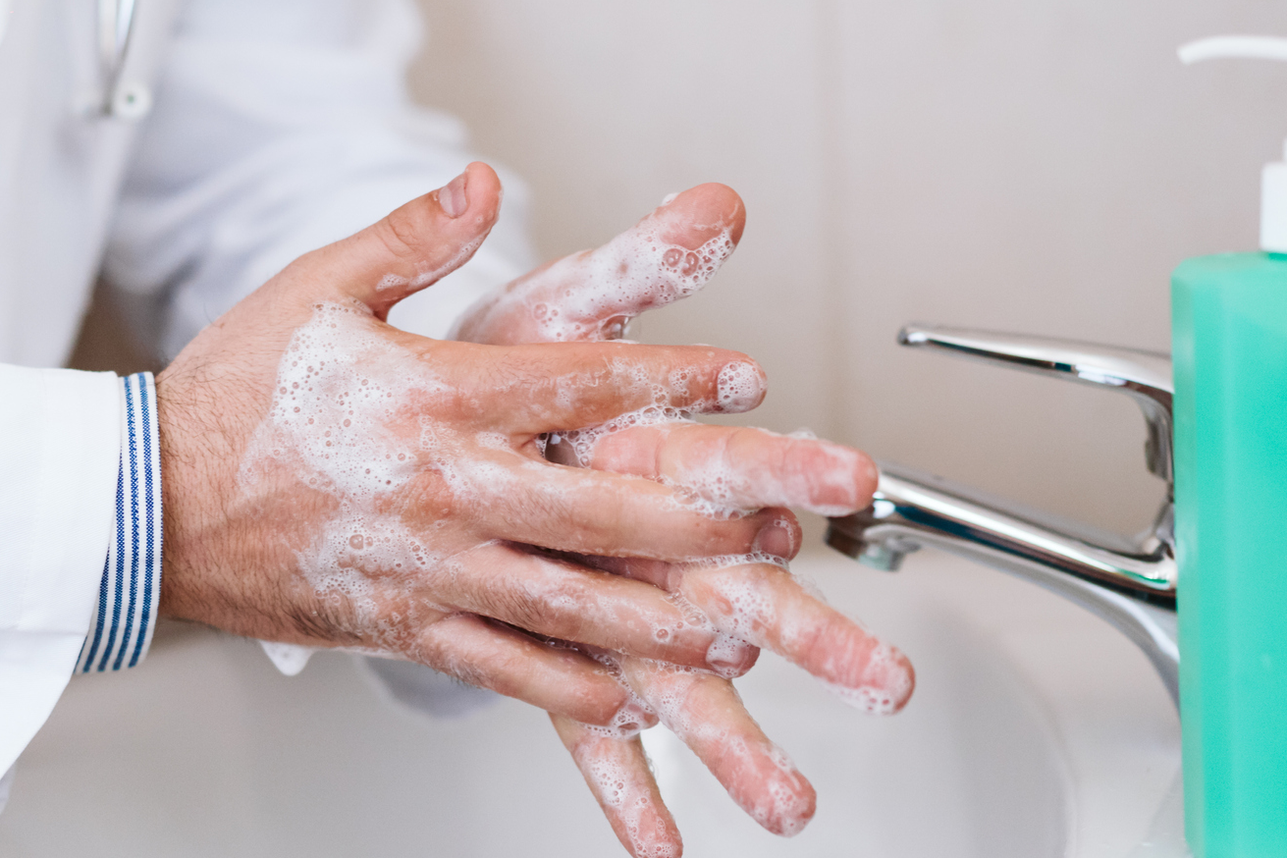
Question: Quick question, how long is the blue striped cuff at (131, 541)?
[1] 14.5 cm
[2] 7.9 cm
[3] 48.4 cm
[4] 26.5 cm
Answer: 2

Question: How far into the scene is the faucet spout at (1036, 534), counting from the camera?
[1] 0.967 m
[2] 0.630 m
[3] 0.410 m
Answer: 2

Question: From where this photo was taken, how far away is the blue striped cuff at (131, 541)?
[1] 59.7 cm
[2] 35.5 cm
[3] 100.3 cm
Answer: 1

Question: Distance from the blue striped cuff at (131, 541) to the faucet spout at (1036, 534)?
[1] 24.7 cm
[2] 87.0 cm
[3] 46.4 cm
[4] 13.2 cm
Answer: 1

